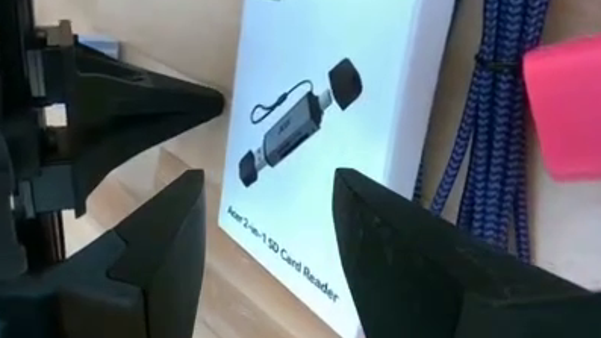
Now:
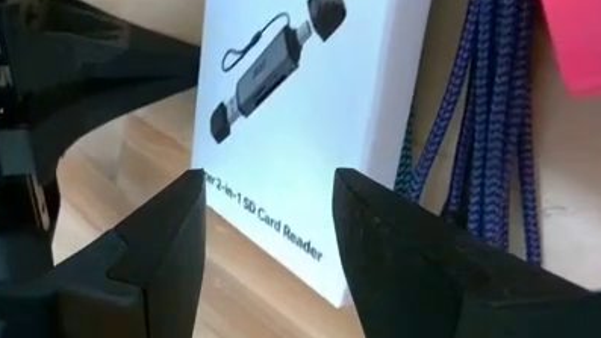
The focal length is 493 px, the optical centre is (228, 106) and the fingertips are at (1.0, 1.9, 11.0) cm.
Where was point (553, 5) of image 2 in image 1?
[538, 100]
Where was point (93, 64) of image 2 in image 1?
[122, 102]
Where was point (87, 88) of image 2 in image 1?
[116, 126]
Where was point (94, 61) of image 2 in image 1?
[124, 99]
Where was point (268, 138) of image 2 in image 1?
[292, 190]
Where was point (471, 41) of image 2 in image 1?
[473, 117]
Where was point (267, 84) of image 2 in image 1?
[291, 140]
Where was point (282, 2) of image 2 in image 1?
[306, 70]
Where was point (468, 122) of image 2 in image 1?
[470, 186]
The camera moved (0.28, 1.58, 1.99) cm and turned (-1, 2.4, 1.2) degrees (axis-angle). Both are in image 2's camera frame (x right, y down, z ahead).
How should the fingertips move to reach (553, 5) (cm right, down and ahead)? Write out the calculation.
Match in image 1: (538, 100)
Lens distortion: small
With the camera's turn undone = (538, 100) rotated by (1, -2.4, -1.2) degrees = (510, 86)
Shift in y = 86 - 5 = 81 px
Pixels from centre = 86 - 106 = -20 px
Depth = (focal length * move down - pixels from centre * move ahead) / shift = (493 * 1.58 - (-20) * 1.99) / 81 = (778.94 - (-39.8)) / 81 = 818.74 / 81 = 10.1 cm
Right of the camera = (x - centre x) * depth / focal length = (553 - 228) * 10.1 / 493 = 6.7 cm
Down from the camera = (y - centre y) * depth / focal length = (5 - 106) * 10.1 / 493 = -2.1 cm
From the fingertips = (right, down, depth) - fingertips = (6.7, -2.1, 10.1) - (1.0, 1.9, 11.0) = (5.7, -4.0, -0.9) cm
Between the fingers? no
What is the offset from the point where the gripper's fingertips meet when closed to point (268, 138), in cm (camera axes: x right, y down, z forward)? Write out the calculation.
Match in image 1: (292, 190)
Lens distortion: small
With the camera's turn undone = (292, 190) rotated by (1, -2.4, -1.2) degrees = (273, 180)
Shift in y = 180 - 138 = 42 px
Pixels from centre = 180 - 106 = 74 px
Depth = (focal length * move down - pixels from centre * move ahead) / shift = (493 * 1.58 - 74 * 1.99) / 42 = (778.94 - 147.26) / 42 = 631.68 / 42 = 15.0 cm
Right of the camera = (x - centre x) * depth / focal length = (268 - 228) * 15.0 / 493 = 1.2 cm
Down from the camera = (y - centre y) * depth / focal length = (138 - 106) * 15.0 / 493 = 1.0 cm
From the fingertips = (right, down, depth) - fingertips = (1.2, 1.0, 15.0) - (1.0, 1.9, 11.0) = (0.2, -0.9, 4.0) cm
Between the fingers? no
